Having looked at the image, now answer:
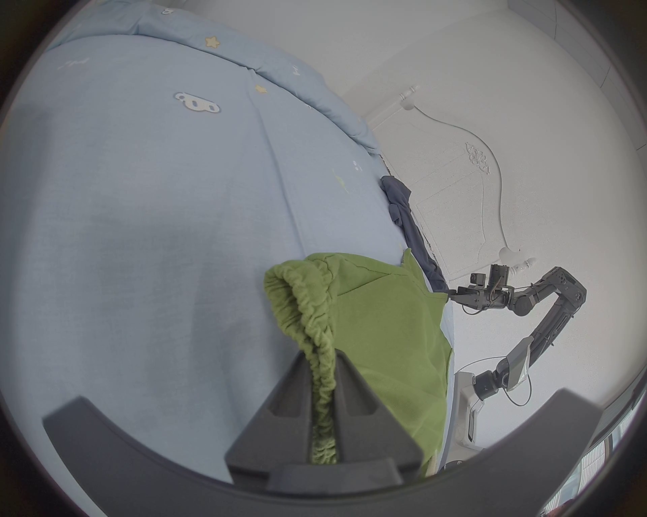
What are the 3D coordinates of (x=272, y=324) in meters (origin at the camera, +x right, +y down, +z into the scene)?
(-0.029, 0.038, 0.096)

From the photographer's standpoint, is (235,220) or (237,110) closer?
(235,220)

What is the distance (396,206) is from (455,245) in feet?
2.362

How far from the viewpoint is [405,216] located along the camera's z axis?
497 mm

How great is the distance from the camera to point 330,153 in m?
0.321

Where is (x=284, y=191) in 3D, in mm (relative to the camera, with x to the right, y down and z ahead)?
(-36, -64, 159)

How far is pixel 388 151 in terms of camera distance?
1.083 meters

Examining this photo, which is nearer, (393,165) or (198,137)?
(198,137)

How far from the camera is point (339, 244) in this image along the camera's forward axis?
189mm

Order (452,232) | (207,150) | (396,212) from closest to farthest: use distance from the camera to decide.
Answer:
(207,150) < (396,212) < (452,232)

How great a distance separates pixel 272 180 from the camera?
15.2cm

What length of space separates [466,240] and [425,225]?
10.59 inches

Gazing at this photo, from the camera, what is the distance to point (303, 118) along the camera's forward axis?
31.4cm

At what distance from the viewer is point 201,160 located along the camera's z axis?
10.2 cm

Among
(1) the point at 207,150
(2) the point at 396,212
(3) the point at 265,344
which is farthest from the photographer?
(2) the point at 396,212

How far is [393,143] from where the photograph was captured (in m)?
1.052

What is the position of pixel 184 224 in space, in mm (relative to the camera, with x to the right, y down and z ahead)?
(-76, -19, 80)

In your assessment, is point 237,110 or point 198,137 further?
point 237,110

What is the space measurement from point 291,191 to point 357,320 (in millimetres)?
139

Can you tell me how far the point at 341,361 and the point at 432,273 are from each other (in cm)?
53.6

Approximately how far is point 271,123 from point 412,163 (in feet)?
3.708

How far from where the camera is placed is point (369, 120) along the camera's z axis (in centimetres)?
112.4

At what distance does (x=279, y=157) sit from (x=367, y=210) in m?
0.200
